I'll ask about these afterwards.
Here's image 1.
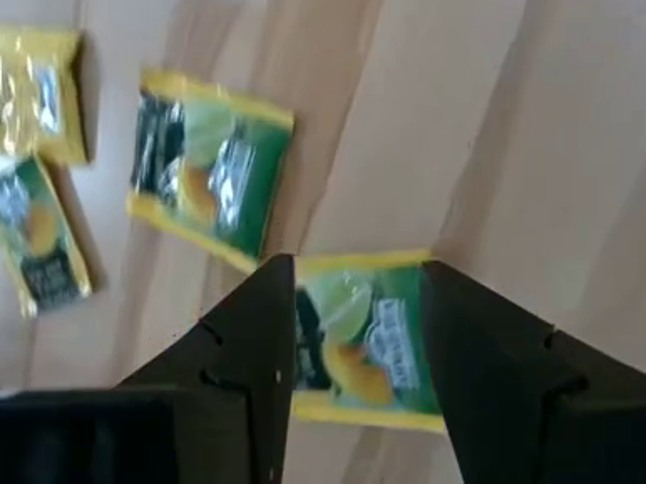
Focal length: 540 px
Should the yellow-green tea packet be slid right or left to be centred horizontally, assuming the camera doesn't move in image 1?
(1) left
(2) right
2
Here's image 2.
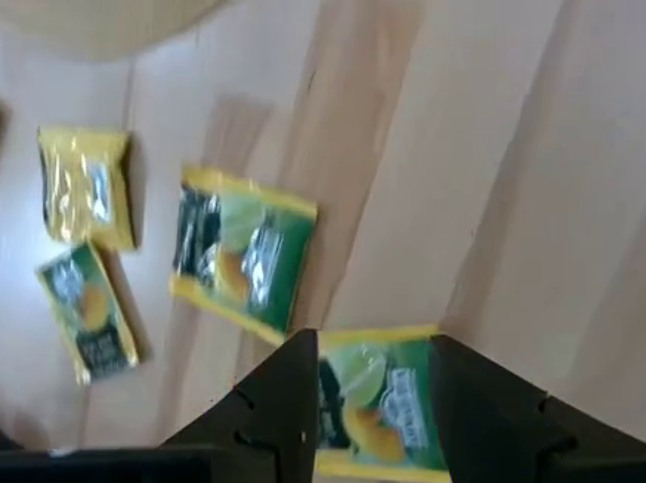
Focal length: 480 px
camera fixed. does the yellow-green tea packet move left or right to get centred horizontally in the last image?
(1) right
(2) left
1
